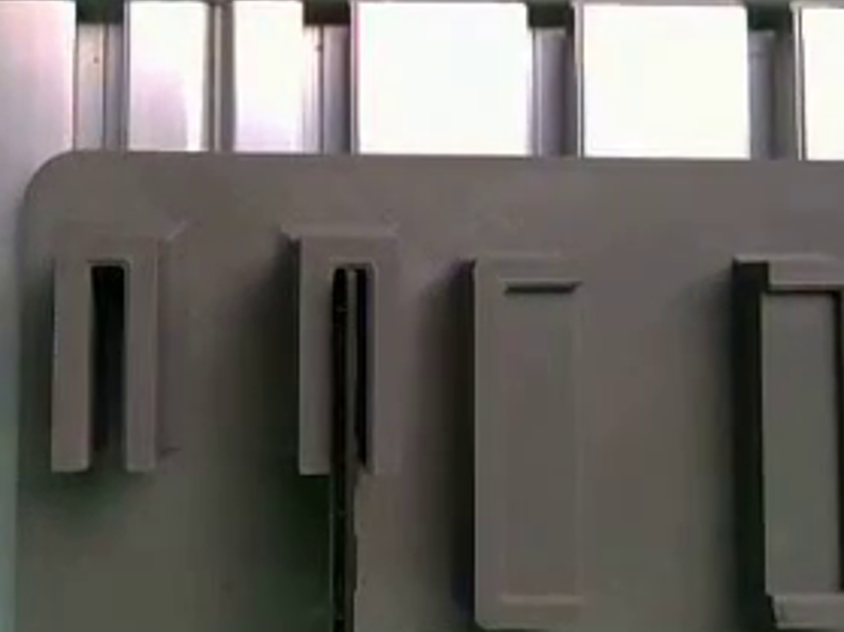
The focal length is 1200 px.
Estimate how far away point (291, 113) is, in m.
0.207
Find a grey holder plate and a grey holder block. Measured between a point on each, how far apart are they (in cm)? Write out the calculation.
Grey holder plate: at (691, 403), depth ≈ 20.1 cm
Grey holder block: at (806, 312), depth ≈ 19.4 cm
Difference in the image plane ≈ 2.3 cm
Depth difference = 20.1 - 19.4 = 0.7 cm
Distance = √(difference in the image plane² + depth difference²) = √(2.3² + 0.7²) = 2.4 cm
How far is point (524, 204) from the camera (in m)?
0.202
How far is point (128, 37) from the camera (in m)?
0.208
